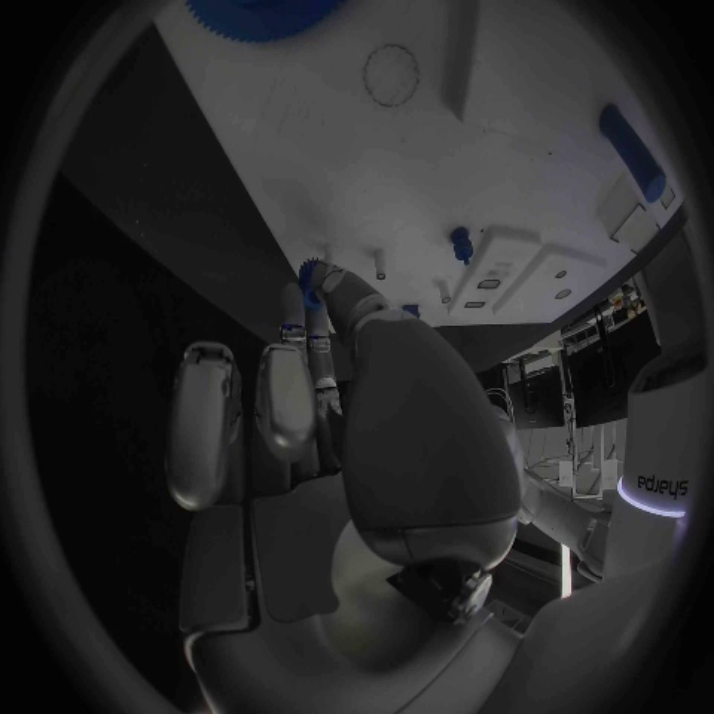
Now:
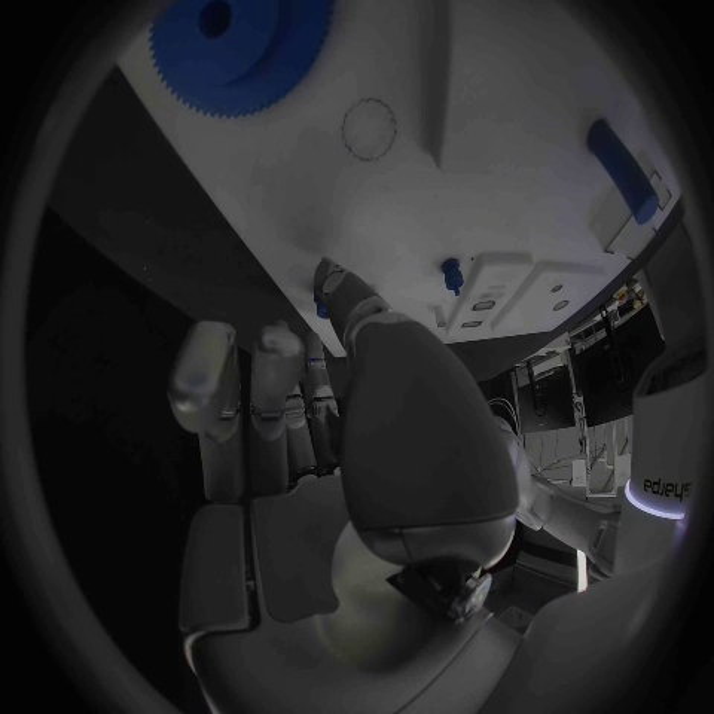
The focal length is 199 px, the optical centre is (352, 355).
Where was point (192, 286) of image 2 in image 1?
[186, 244]
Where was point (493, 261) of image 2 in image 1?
[502, 234]
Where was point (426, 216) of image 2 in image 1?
[440, 176]
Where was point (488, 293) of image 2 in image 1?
[495, 271]
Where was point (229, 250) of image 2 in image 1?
[229, 200]
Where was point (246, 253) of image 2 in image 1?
[247, 205]
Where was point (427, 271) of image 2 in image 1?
[436, 239]
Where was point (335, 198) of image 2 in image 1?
[349, 145]
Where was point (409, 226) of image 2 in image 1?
[423, 186]
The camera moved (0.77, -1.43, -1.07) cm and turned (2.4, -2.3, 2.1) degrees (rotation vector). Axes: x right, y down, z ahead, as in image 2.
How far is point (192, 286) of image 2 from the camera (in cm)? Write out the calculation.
In image 1: (186, 244)
Lens distortion: too large to triangulate
Depth ≈ 14.1 cm
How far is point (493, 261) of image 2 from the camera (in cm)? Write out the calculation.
In image 1: (502, 234)
Lens distortion: too large to triangulate
Depth ≈ 12.2 cm
